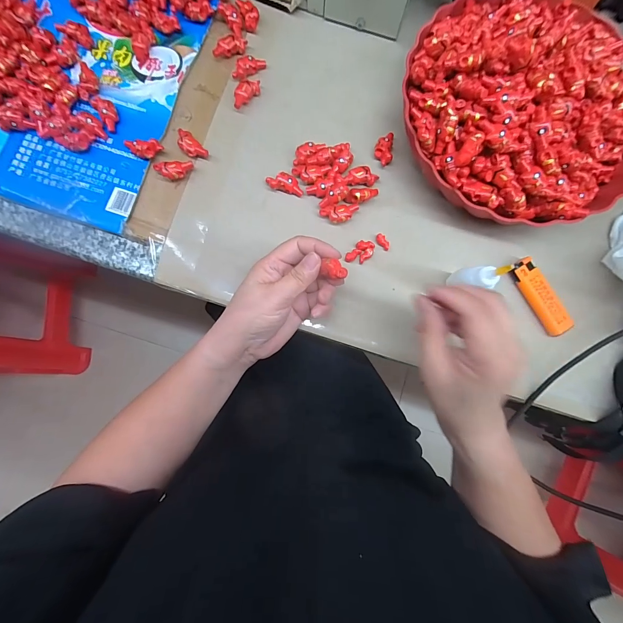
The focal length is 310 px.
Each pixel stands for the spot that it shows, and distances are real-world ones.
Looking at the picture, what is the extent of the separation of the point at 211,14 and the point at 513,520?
58.6 centimetres

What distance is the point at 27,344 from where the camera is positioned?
873 millimetres

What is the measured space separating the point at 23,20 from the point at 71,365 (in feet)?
3.20

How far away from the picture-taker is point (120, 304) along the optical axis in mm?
1095

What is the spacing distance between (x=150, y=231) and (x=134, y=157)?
82 mm

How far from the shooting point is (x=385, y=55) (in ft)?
1.16

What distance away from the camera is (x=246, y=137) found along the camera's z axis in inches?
13.15

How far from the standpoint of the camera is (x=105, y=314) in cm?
106.3

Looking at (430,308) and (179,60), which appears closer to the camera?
(430,308)

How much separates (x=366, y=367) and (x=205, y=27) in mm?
455

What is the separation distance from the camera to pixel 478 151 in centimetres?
26.6

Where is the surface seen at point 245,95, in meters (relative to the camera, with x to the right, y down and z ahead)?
(-0.069, -0.229, 0.329)

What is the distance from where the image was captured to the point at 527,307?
1.034 ft

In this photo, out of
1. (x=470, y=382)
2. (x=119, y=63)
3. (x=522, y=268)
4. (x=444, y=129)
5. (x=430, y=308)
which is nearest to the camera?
(x=470, y=382)

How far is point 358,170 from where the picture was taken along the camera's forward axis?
31.8 cm

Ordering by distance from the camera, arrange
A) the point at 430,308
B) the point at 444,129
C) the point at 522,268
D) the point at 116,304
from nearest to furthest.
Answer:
the point at 430,308, the point at 444,129, the point at 522,268, the point at 116,304

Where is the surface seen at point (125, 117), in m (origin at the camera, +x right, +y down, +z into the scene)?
(-0.195, -0.203, 0.326)

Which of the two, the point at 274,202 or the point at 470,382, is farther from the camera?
the point at 274,202

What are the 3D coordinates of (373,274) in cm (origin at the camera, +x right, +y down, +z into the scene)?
(6.3, -3.7, 31.5)

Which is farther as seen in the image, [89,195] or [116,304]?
[116,304]

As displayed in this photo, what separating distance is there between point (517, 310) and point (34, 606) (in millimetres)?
412

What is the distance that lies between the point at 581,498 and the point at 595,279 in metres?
0.92

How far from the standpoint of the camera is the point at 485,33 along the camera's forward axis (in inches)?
11.75
